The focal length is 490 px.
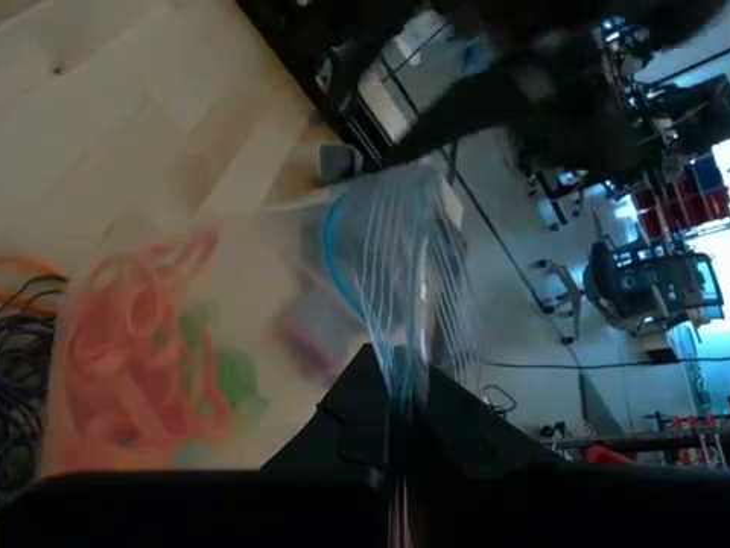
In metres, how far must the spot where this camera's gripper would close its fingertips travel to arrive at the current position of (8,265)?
0.26

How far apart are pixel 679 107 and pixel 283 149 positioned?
4180 mm

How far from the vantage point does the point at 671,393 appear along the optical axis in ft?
13.25

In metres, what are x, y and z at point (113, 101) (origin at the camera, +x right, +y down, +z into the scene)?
(-0.187, -0.128, 0.354)

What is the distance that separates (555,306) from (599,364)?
0.65 metres

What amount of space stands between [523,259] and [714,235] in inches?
61.96

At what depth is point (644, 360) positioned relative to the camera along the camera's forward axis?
167.61 inches

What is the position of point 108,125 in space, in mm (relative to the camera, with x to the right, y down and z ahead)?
(-185, -107, 345)

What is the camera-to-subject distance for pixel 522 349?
3.25 meters

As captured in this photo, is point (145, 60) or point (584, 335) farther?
point (584, 335)

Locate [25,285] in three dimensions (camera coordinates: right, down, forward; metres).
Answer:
(-0.195, 0.007, 0.271)

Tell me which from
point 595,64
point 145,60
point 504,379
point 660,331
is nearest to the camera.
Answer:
point 595,64

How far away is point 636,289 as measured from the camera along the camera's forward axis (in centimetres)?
391.2

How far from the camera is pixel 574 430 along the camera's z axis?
360.2 cm

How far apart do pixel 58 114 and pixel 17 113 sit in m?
0.03

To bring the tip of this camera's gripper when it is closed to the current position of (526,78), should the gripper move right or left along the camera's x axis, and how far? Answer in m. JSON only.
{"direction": "right", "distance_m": 0.066}

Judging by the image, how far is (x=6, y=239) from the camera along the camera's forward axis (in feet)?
0.89

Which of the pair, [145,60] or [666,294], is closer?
[145,60]

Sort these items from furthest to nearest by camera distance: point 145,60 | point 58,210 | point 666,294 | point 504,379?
point 666,294
point 504,379
point 145,60
point 58,210

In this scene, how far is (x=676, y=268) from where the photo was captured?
3.80m

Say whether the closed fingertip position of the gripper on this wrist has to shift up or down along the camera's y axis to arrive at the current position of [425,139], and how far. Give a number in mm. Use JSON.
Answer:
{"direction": "up", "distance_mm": 81}

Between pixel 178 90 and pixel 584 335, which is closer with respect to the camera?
pixel 178 90

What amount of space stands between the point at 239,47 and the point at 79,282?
0.31 m

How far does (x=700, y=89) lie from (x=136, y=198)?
4.37 metres

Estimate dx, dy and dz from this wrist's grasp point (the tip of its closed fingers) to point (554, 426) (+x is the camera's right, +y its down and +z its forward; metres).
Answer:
(1.231, 0.985, 3.182)

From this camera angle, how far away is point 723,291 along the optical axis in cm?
396.3

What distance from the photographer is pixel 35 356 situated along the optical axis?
0.864 ft
